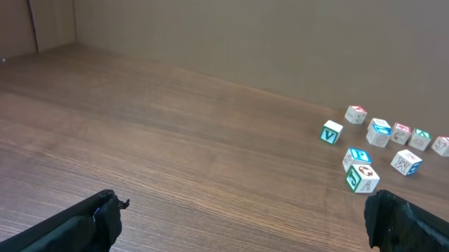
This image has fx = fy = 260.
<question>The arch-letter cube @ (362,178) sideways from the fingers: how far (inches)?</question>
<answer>Should be 6 in to the right.</answer>
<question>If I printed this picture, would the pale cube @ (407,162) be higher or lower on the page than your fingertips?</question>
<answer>In the picture, the pale cube @ (407,162) appears higher than the fingertips.</answer>
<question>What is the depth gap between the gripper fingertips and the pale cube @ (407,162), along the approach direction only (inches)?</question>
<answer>11 in forward.</answer>
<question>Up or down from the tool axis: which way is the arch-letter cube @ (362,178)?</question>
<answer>In the gripper's frame, pointing straight at the arch-letter cube @ (362,178) requires the gripper to move down.</answer>
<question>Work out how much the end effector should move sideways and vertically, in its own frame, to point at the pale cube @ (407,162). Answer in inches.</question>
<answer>To line the gripper up with the pale cube @ (407,162) in its own frame, it should move 10 in to the right and 8 in down.</answer>
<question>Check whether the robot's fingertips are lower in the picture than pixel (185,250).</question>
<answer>No.</answer>
